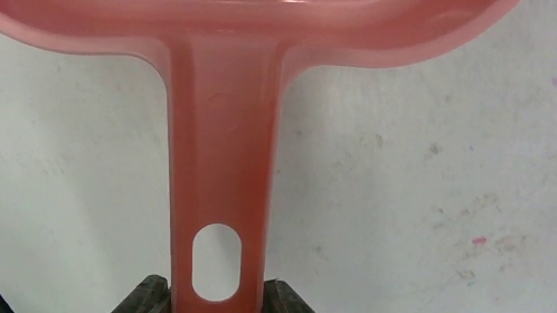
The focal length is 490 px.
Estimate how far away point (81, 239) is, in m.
0.206
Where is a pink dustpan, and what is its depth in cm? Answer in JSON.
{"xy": [229, 21], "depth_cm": 12.8}
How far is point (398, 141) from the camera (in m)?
0.172
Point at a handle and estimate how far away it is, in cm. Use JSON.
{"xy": [223, 68], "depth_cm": 11.3}
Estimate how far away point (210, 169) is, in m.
0.120
